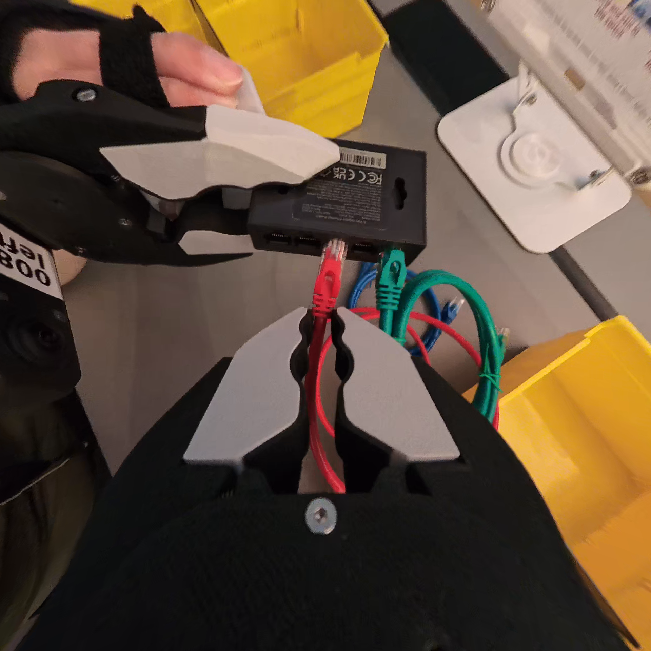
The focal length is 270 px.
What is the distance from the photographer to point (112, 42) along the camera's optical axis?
10.0 cm

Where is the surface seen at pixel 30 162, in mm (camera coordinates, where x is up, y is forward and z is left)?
(59, 99, 107)

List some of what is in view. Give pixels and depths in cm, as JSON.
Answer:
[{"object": "grey table", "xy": [176, 334], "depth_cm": 33.3}]

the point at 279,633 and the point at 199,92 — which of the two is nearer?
the point at 279,633

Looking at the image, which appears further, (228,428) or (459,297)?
(459,297)

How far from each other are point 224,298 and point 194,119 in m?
0.255

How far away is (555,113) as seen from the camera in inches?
14.43

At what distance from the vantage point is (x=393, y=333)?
137 millimetres

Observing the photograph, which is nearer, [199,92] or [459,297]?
[199,92]

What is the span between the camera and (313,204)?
0.124 m

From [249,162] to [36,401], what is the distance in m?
0.127

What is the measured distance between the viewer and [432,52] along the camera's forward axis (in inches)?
15.43

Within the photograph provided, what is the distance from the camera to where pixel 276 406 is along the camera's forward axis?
7.7cm

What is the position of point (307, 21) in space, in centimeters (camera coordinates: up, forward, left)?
(41.4, 37.3, 2.4)

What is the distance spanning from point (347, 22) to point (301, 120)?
0.118m

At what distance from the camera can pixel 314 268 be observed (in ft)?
1.129

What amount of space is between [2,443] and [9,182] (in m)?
0.387

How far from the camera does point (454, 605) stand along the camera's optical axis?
0.040m
